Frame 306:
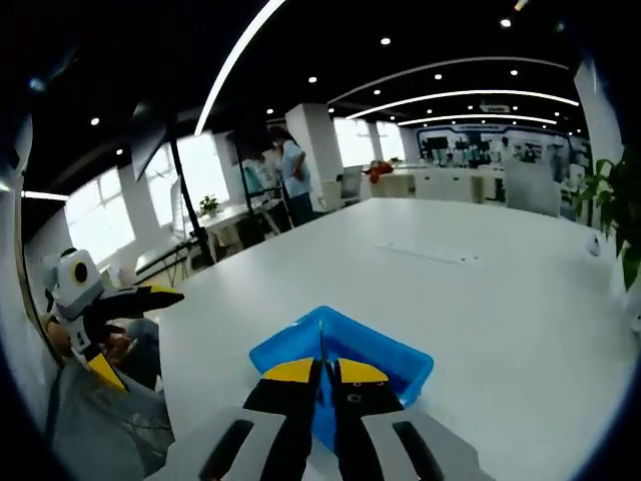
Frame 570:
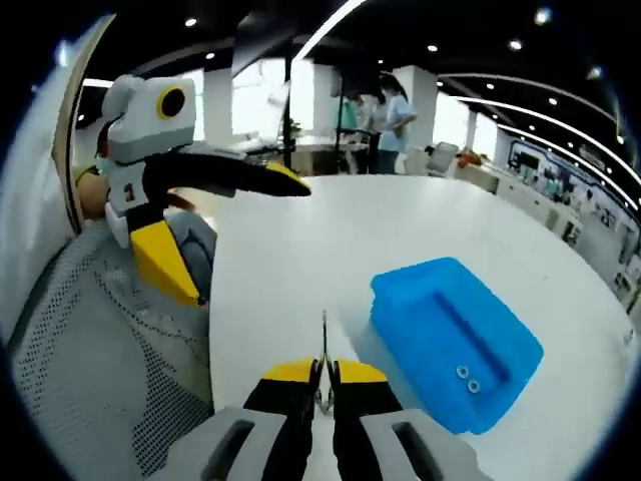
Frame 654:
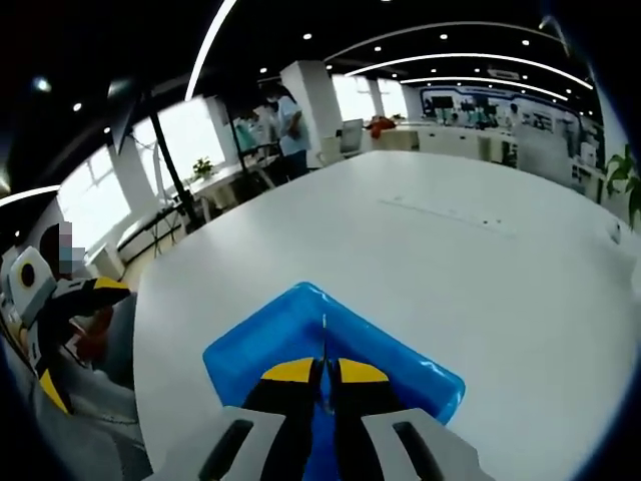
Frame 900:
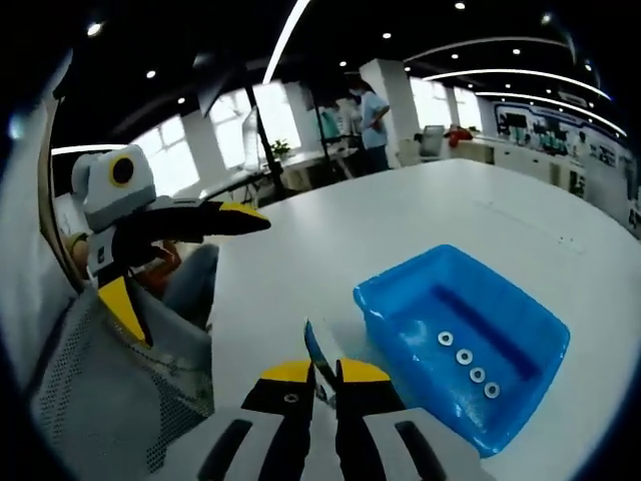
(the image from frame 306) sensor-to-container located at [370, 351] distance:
220 mm
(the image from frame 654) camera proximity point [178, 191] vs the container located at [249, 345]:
the container located at [249, 345]
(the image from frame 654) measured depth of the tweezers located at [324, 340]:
191 mm
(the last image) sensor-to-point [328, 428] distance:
121 mm
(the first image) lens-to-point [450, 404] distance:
148 mm
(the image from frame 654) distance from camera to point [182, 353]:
210 mm
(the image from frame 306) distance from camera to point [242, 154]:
1586 mm
